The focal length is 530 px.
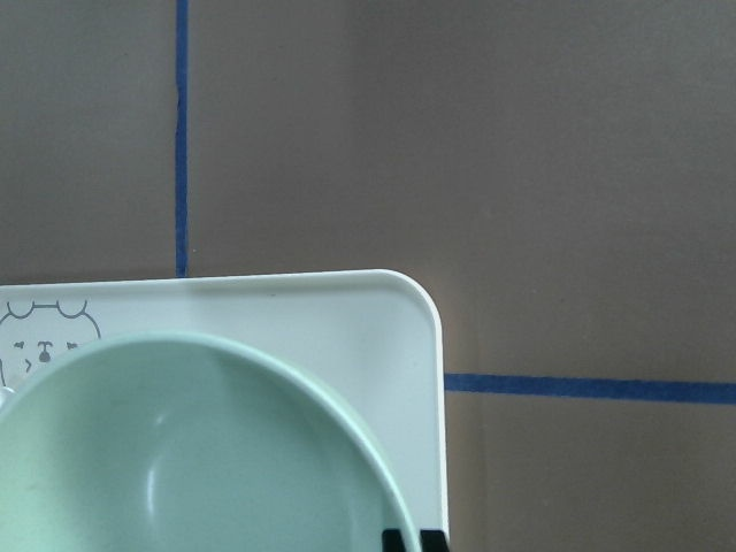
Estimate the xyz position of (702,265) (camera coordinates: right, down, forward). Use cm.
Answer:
(15.6, -0.4, 24.8)

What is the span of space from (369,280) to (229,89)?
0.164 m

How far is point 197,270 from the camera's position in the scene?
1.162 ft

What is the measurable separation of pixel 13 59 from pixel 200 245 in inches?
9.97

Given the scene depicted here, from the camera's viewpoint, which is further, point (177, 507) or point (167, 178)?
point (167, 178)

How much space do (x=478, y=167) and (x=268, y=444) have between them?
7.11 inches

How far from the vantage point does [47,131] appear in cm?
41.5

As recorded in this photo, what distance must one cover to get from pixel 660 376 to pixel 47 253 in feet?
1.375

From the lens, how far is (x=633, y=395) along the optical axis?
0.257 meters

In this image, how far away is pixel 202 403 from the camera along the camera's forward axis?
7.78 inches

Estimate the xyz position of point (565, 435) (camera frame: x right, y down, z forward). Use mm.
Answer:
(98, 81, 266)

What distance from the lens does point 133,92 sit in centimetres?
38.4

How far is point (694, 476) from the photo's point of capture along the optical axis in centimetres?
24.5

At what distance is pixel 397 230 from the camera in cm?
30.4

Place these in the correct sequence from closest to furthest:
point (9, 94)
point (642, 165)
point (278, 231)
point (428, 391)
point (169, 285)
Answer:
point (642, 165), point (428, 391), point (278, 231), point (169, 285), point (9, 94)

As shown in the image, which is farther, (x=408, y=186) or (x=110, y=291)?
(x=110, y=291)

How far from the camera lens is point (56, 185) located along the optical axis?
40.7cm

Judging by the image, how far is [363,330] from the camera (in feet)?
1.010

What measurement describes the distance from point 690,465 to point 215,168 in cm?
31.6

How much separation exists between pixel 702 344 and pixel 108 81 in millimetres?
417

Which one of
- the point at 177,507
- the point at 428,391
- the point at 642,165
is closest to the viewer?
the point at 177,507

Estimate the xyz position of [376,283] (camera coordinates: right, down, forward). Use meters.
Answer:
(0.004, 0.005, 0.305)

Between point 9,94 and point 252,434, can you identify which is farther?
point 9,94
